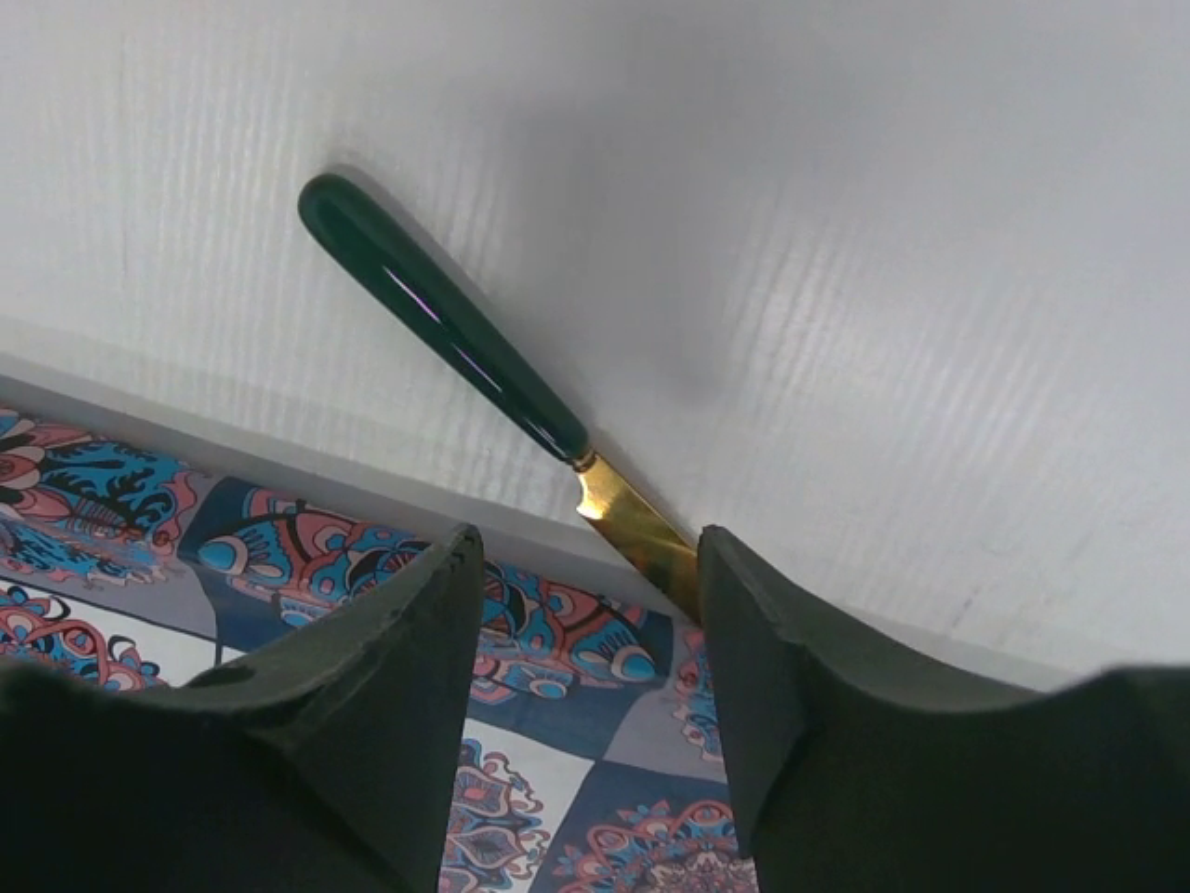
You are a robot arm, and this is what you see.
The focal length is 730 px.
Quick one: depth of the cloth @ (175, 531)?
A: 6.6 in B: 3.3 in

A

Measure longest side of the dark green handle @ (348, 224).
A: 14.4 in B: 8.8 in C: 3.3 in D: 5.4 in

C

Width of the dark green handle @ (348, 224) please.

0.5 in

